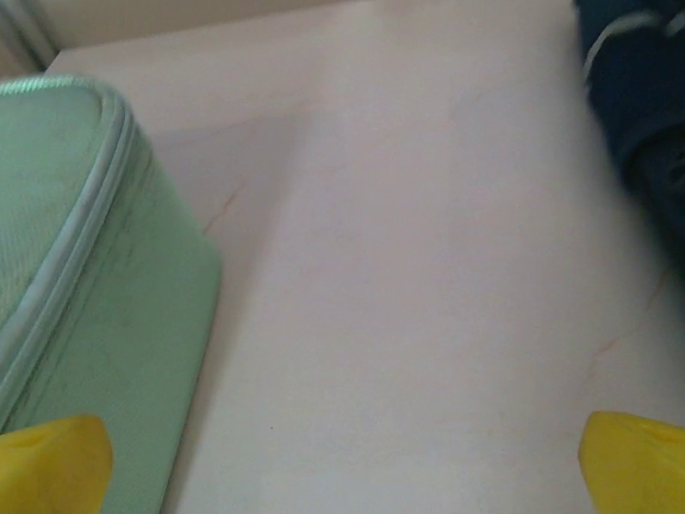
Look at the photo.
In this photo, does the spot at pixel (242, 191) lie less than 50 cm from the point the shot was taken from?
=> yep
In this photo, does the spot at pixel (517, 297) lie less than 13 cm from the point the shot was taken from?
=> nope
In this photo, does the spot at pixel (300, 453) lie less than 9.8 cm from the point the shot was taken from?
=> nope
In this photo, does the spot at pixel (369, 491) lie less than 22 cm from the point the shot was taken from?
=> yep
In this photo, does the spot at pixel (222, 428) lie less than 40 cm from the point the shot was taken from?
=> yep
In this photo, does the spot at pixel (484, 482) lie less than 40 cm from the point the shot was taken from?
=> yep
